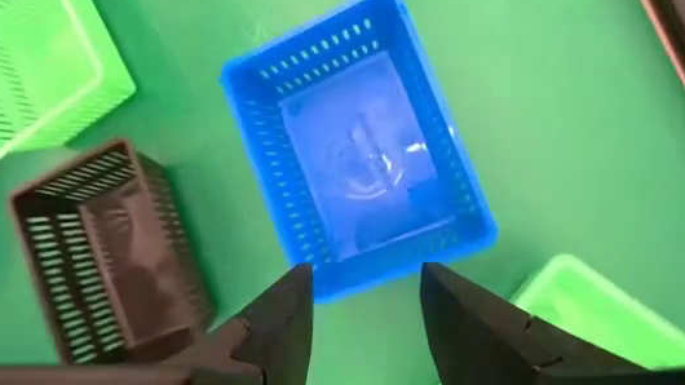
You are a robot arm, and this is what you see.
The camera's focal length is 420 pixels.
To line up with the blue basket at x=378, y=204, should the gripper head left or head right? right
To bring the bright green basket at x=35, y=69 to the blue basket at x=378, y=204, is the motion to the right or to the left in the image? right
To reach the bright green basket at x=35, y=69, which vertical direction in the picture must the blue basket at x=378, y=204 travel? up
